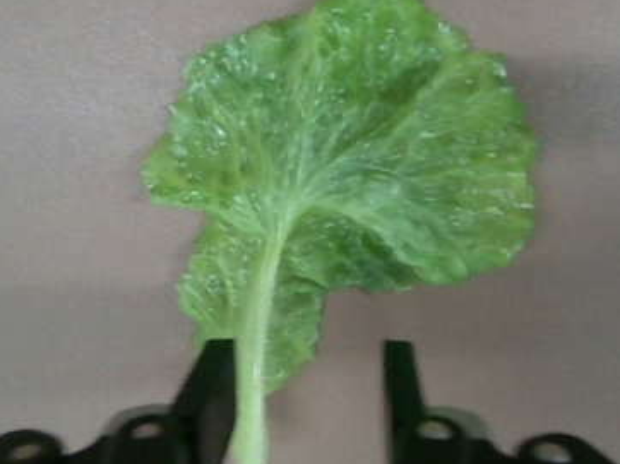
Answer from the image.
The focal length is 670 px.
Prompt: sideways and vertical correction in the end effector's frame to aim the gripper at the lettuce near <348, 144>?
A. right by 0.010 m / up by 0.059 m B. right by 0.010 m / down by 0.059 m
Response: A

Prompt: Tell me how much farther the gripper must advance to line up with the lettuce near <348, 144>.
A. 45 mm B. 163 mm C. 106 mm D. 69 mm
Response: D

